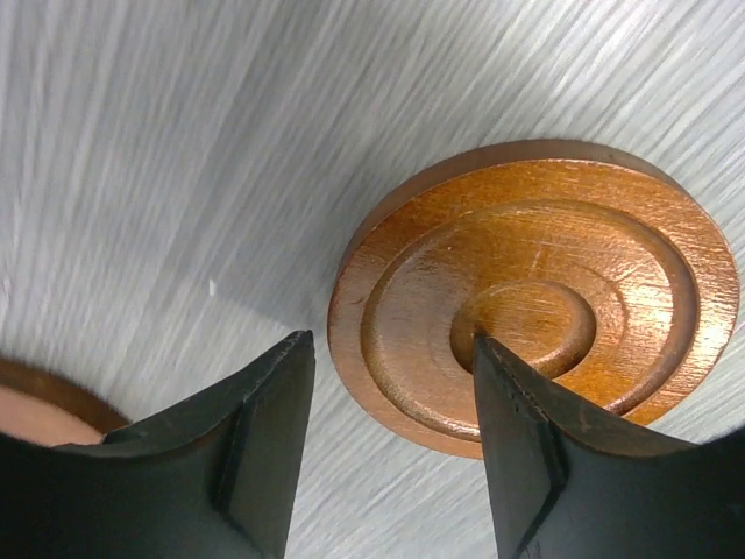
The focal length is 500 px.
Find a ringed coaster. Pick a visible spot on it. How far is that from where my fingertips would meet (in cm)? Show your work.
Where the fingertips would meet: at (391, 343), depth: about 14.9 cm
Ringed coaster: at (543, 245), depth: about 12.4 cm
Ahead = object depth - fingertip depth = 12.4 - 14.9 = -2.5 cm
Right of the fingertips: about 3.8 cm
Down from the fingertips: about -2.7 cm
Distance = sqrt(ahead^2 + right^2 + down^2) = sqrt((-2.5)^2 + 3.8^2 + (-2.7)^2) = 5.3 cm
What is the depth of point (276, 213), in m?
0.130
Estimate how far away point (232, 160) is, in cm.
12.2
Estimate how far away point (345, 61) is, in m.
0.107
